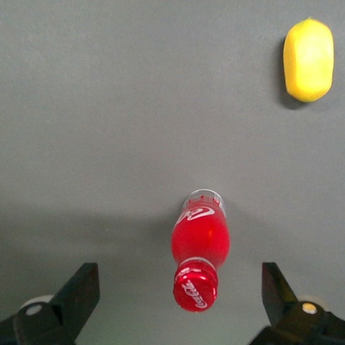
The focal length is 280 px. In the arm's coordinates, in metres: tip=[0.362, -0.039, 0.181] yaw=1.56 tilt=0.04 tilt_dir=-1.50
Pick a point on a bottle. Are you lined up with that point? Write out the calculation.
Bottle: at (199, 248)
Going straight down, the gripper lands at: (186, 226)
Error right in the picture ≈ 0.010 m
Error up in the picture ≈ -0.007 m
Picture right, in the arm's axes = (cos(yaw), sin(yaw)) = (cos(1.56), sin(1.56)) = (0.011, 1.000)
Picture up, in the arm's axes = (-sin(yaw), cos(yaw)) = (-1.000, 0.011)
Move = error right * picture right + error up * picture up = 0.010 * (0.011, 1.000) + (-0.007) * (-1.000, 0.011) = (0.007, 0.010) m
Target = tip + move = (0.362, -0.039) + (0.007, 0.010) = (0.369, -0.029) m
Distance to move = sqrt(0.007^2 + 0.010^2) = 0.012 m
Lined up (within 0.02 m)? 0.012 < 0.02, so yes
